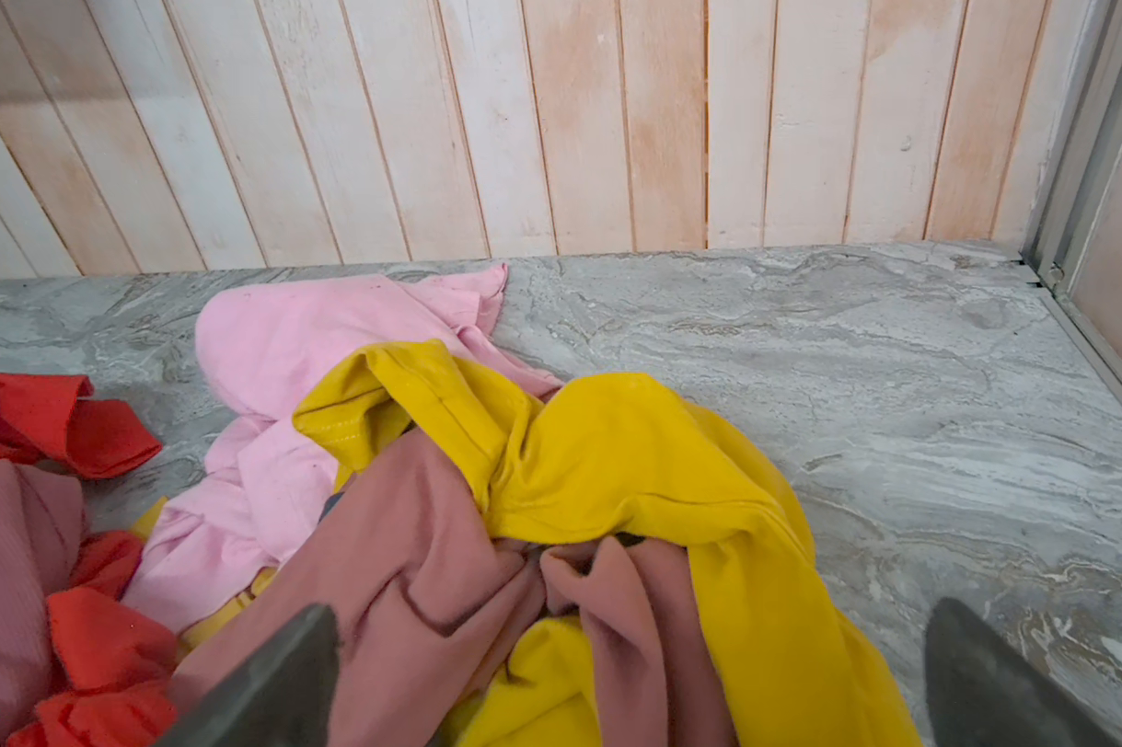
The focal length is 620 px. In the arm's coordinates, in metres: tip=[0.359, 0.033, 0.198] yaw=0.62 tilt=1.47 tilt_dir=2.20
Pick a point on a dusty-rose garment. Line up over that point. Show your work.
Dusty-rose garment: at (419, 582)
Going straight down, the gripper lands: below the picture
Offset right in the picture ~ -0.087 m
Offset up in the picture ~ 0.088 m
Picture right, in the arm's axes = (cos(yaw), sin(yaw)) = (cos(0.62), sin(0.62)) = (0.814, 0.581)
Picture up, in the arm's axes = (-sin(yaw), cos(yaw)) = (-0.581, 0.814)
Move = offset right * picture right + offset up * picture up = -0.087 * (0.814, 0.581) + 0.088 * (-0.581, 0.814) = (-0.122, 0.021) m
Goal = tip + move = (0.359, 0.033) + (-0.122, 0.021) = (0.237, 0.054) m
Length of the move = sqrt((-0.122)**2 + 0.021**2) = 0.124 m
Lined up to begin with (within 0.02 m)? 0.124 >= 0.02, so no
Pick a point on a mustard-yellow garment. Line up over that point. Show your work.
Mustard-yellow garment: at (649, 449)
Going straight down, the gripper lands: below the picture
Offset right in the picture ~ 0.002 m
Offset up in the picture ~ 0.128 m
Picture right, in the arm's axes = (cos(yaw), sin(yaw)) = (cos(0.62), sin(0.62)) = (0.814, 0.581)
Picture up, in the arm's axes = (-sin(yaw), cos(yaw)) = (-0.581, 0.814)
Move = offset right * picture right + offset up * picture up = 0.002 * (0.814, 0.581) + 0.128 * (-0.581, 0.814) = (-0.073, 0.105) m
Goal = tip + move = (0.359, 0.033) + (-0.073, 0.105) = (0.286, 0.138) m
Length of the move = sqrt((-0.073)**2 + 0.105**2) = 0.128 m
Lined up to begin with (within 0.02 m)? 0.128 >= 0.02, so no
